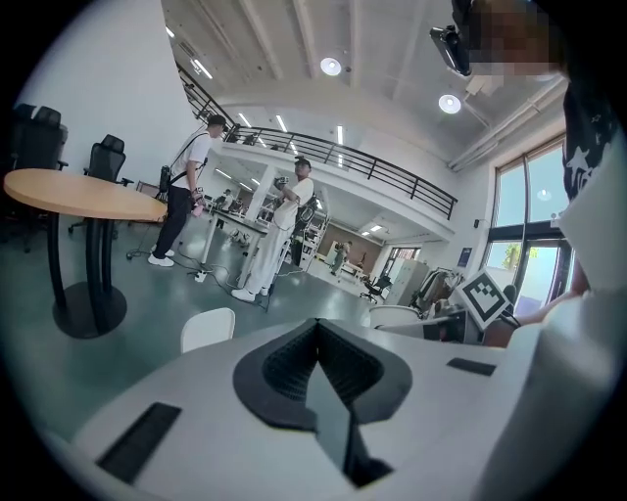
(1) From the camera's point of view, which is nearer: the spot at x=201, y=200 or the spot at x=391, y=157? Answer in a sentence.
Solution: The spot at x=201, y=200 sits closer.
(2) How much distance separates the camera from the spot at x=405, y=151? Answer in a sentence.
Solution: The camera is 3.28 meters from the spot at x=405, y=151.
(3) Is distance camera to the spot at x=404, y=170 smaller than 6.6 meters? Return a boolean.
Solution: True
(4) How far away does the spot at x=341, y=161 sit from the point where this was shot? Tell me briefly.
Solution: About 3.50 meters.
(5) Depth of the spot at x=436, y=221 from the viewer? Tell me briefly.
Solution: 3.00 meters or so.
